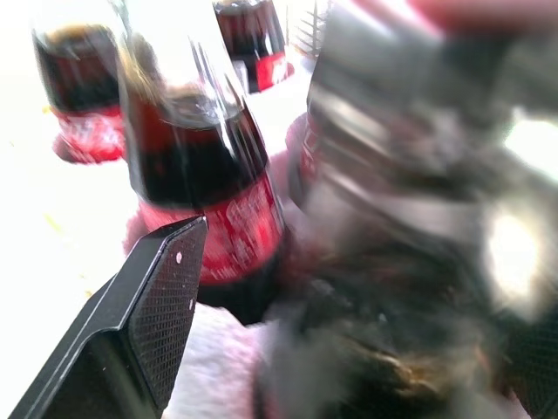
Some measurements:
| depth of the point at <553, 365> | 6.4 cm |
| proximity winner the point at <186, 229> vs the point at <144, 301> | the point at <144, 301> |
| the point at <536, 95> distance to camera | 6.9 cm |
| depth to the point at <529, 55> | 6.8 cm |
